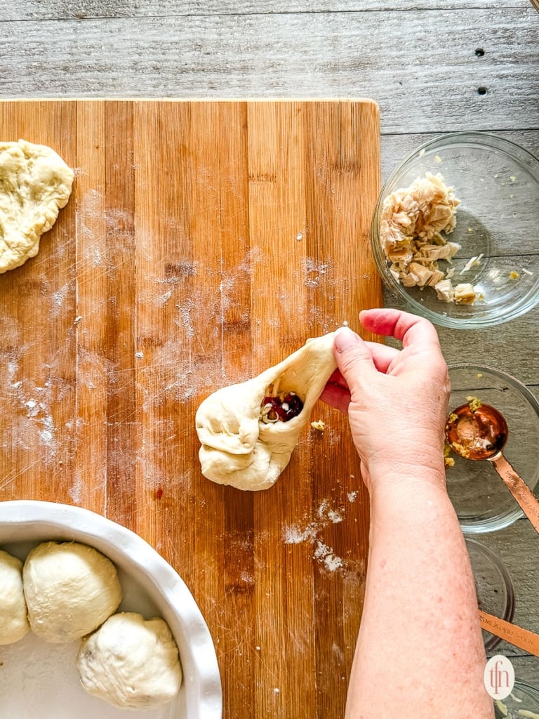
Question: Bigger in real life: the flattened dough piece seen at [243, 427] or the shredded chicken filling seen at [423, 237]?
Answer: the flattened dough piece

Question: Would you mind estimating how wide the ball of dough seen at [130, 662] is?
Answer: about 7.3 cm

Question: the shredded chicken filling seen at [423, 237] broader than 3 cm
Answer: yes

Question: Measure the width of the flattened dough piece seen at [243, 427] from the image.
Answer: about 6.6 cm

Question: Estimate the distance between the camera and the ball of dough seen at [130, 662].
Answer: about 53.5 cm

